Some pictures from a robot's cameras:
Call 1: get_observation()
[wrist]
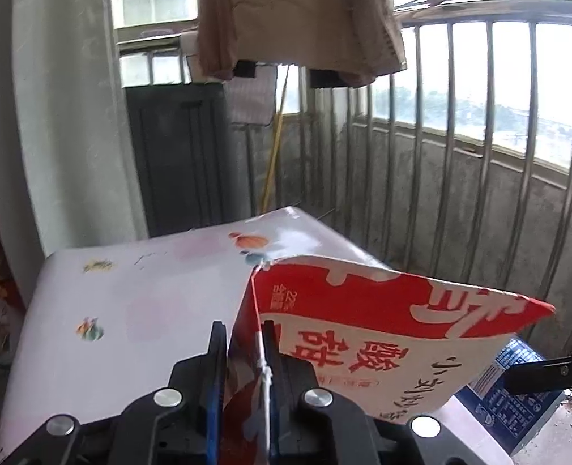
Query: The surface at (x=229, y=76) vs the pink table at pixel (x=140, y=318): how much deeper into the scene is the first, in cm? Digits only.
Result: 55.1
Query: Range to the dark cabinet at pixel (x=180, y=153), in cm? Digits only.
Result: 105.7
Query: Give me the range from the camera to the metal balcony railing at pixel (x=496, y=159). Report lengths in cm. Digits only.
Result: 91.8
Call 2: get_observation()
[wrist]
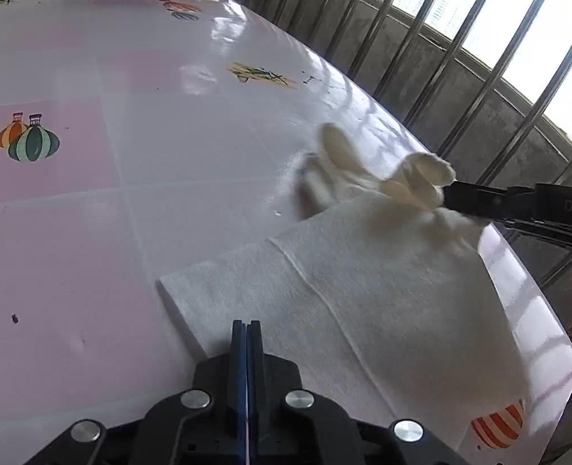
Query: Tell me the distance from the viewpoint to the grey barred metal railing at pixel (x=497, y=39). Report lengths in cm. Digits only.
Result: 69.7
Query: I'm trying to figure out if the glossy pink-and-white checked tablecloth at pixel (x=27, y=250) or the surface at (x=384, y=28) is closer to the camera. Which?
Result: glossy pink-and-white checked tablecloth at pixel (x=27, y=250)
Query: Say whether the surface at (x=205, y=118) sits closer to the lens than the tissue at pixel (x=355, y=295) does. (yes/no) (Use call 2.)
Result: No
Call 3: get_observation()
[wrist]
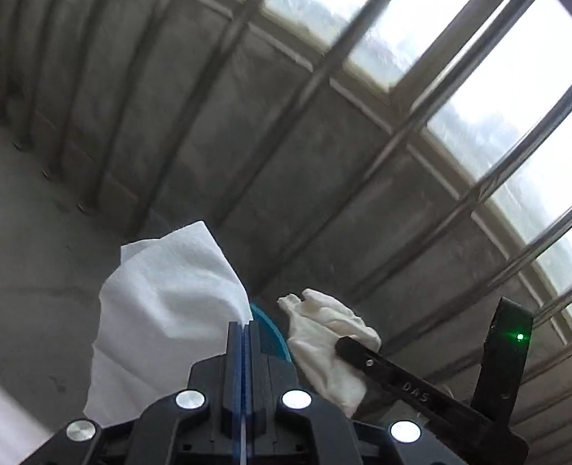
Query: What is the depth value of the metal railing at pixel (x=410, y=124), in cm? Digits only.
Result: 48.4
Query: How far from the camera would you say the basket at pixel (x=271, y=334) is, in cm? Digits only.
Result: 59.6
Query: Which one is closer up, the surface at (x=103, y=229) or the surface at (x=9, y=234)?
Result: surface at (x=9, y=234)
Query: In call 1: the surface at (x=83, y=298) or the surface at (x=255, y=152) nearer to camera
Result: surface at (x=83, y=298)
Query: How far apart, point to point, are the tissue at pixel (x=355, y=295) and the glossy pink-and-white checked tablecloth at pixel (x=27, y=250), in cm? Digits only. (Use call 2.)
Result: 14.7
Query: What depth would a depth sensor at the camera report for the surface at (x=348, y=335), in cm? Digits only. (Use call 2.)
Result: 14.6
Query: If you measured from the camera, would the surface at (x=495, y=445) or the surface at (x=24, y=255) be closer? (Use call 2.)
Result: surface at (x=24, y=255)
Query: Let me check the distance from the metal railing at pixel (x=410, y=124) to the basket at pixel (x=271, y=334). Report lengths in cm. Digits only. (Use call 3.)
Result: 41.8
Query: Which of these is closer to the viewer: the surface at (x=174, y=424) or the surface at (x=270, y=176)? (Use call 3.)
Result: surface at (x=174, y=424)
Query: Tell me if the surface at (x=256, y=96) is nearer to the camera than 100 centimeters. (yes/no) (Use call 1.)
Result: No
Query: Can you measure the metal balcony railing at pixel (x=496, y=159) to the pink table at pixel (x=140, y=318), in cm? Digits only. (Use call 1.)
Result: 104.1
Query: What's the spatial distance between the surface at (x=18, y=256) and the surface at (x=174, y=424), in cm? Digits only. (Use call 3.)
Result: 74.6
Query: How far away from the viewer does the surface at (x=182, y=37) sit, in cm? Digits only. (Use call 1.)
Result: 137.1
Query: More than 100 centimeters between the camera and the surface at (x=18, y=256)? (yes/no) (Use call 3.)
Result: No
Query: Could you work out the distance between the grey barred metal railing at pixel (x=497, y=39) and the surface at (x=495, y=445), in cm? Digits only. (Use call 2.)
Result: 96.0
